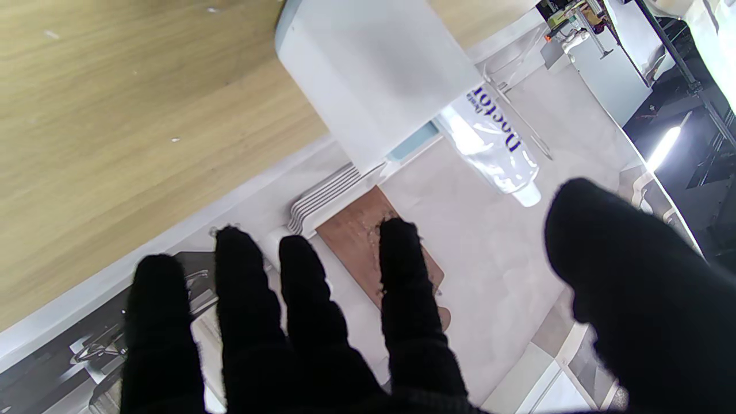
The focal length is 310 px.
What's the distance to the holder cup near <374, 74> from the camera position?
Estimated at 18.0 cm.
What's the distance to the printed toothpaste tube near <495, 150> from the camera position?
Estimated at 21.8 cm.
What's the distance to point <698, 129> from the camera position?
Estimated at 286.7 cm.
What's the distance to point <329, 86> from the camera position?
Estimated at 20.5 cm.
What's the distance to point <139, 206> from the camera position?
Estimated at 32.3 cm.
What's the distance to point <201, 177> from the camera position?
Estimated at 36.7 cm.
